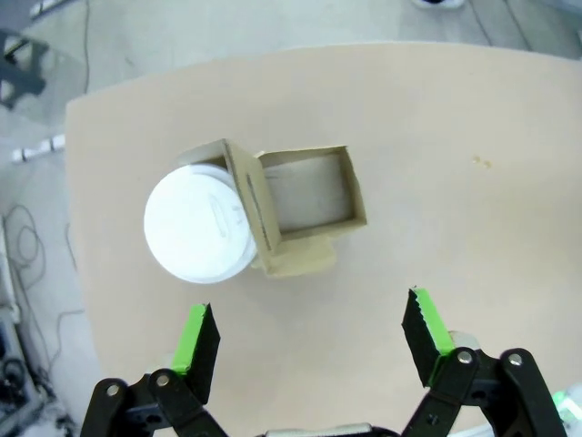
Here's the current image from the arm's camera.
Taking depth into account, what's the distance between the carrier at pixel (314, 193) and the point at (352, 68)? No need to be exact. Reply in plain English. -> Straight line: 7 inches.
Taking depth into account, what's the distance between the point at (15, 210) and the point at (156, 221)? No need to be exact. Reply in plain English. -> Straight line: 73 inches.
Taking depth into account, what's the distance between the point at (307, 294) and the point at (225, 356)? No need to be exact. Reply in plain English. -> Straight line: 6 inches.
